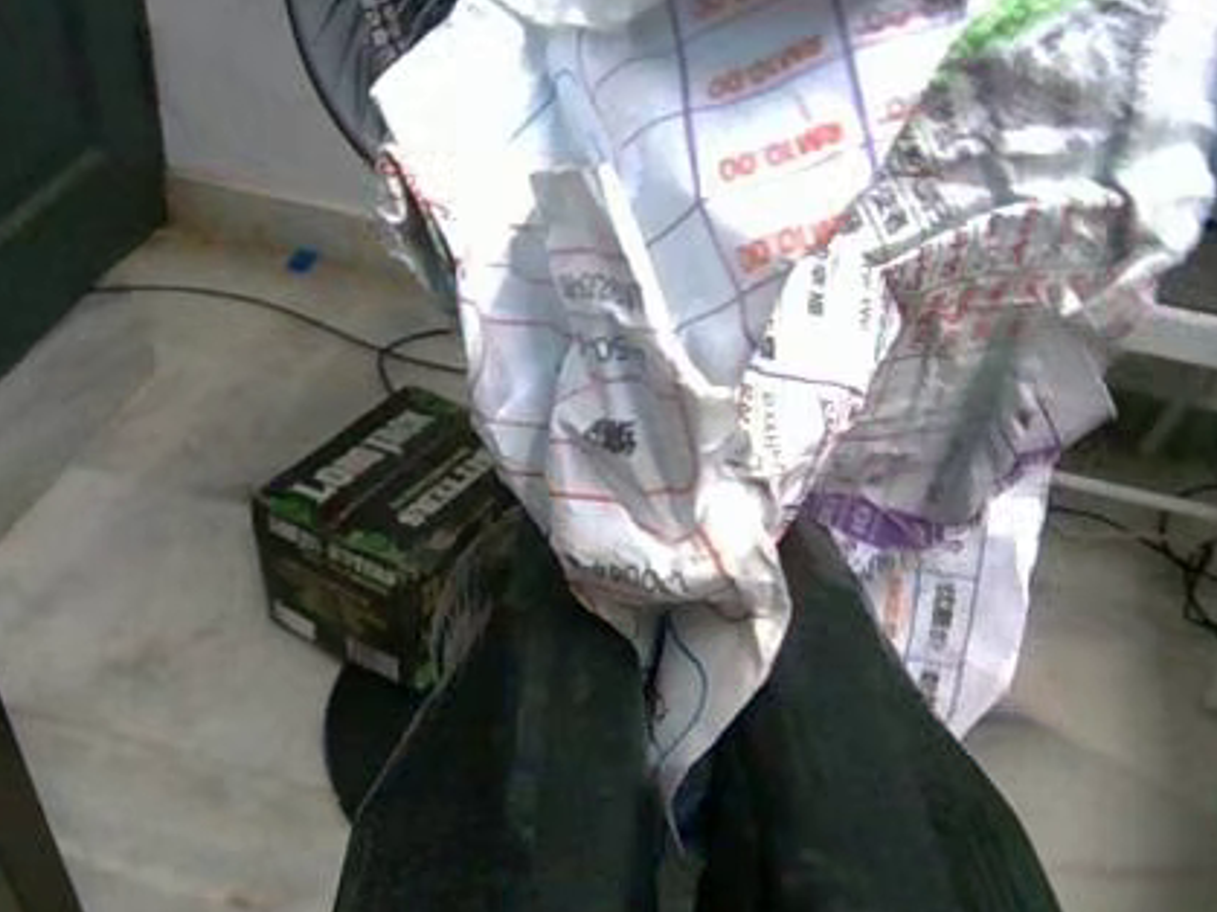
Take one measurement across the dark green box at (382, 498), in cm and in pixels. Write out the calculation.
Actual size ≈ 25.8 cm
Opposite edges: (318, 644), (430, 392)
Size in pixels = √((430 − 318)² + (644 − 392)²) = 276 px
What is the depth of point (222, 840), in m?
0.918
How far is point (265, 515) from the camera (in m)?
0.994
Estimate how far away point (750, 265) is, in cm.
6.3
